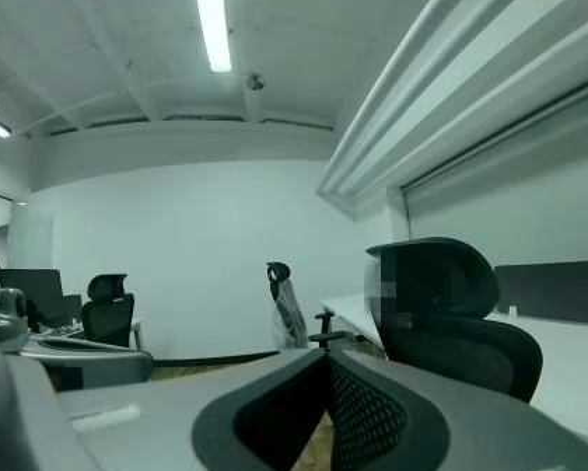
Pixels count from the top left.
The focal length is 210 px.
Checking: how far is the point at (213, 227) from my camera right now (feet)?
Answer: About 8.1 ft
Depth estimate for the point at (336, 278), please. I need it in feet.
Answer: About 8.1 ft
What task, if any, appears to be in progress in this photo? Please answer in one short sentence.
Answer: No specific task is evident; the camera is simply viewing an office, with nothing visibly being grasped.
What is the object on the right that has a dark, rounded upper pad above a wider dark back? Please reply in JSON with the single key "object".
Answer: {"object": "office chair"}
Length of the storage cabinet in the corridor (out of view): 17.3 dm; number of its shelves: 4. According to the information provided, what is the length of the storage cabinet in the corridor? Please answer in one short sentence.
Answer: The storage cabinet in the corridor is 17.3 dm long.
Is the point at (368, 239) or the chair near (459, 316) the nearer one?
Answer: The chair near (459, 316)
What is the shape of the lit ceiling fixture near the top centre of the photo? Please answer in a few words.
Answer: A long, narrow rectangle
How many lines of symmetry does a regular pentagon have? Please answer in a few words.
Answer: Five lines of symmetry
